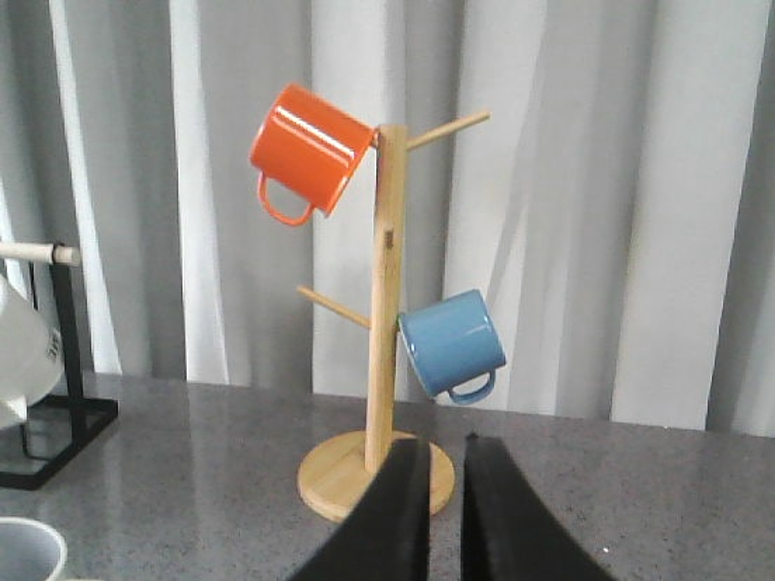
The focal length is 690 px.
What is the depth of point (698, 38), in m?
0.58
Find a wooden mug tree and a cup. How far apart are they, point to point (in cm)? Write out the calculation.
Wooden mug tree: pixel (339, 469), depth: about 58.1 cm
Cup: pixel (451, 337), depth: about 52.1 cm
Difference in the image plane: about 14.6 cm
Depth difference = 58.1 - 52.1 = 6.0 cm
Straight-line distance = sqrt(difference in the image plane^2 + depth difference^2) = sqrt(14.6^2 + 6.0^2) = 15.8 cm
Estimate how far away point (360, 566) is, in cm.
7.9
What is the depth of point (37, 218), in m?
0.71
